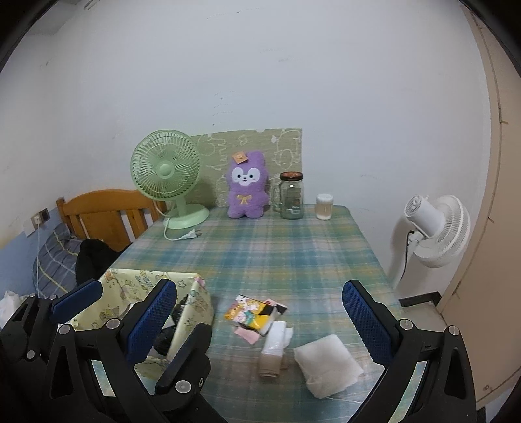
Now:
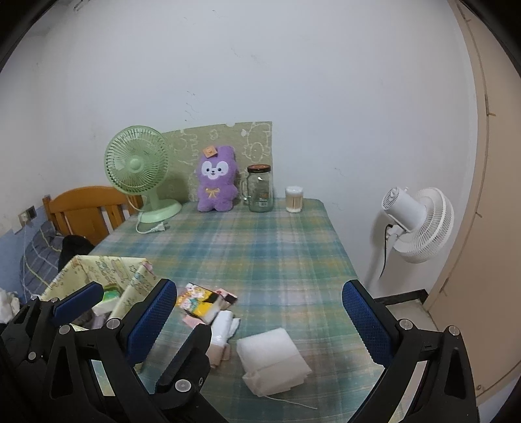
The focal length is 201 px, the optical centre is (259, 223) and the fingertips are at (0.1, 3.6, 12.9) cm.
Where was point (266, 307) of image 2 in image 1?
[315, 316]
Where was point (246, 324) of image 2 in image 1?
[299, 333]
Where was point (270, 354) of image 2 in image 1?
[327, 360]
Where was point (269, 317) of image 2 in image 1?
[319, 325]
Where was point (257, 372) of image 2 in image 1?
[320, 377]
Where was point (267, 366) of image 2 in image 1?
[326, 371]
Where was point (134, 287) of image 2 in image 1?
[192, 305]
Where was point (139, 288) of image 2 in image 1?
[195, 306]
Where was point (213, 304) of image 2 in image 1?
[269, 316]
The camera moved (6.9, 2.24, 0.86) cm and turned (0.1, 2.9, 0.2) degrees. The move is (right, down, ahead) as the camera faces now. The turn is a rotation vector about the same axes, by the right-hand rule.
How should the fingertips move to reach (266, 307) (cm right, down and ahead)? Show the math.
In image 1: (315, 316)
Lens distortion: too large to triangulate
Depth ≈ 30.8 cm
Right of the camera ≈ 1.3 cm
Down from the camera ≈ 13.7 cm
From the fingertips = (right, down, depth) - fingertips = (1.3, 13.7, 30.8) - (0.1, 3.6, 12.9) = (1.2, 10.1, 17.9) cm
Between the fingers? no
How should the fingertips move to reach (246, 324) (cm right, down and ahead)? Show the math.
In image 1: (299, 333)
Lens distortion: too large to triangulate
Depth ≈ 27.9 cm
Right of the camera ≈ -1.9 cm
Down from the camera ≈ 15.4 cm
From the fingertips = (right, down, depth) - fingertips = (-1.9, 15.4, 27.9) - (0.1, 3.6, 12.9) = (-2.0, 11.8, 15.0) cm
Between the fingers? no
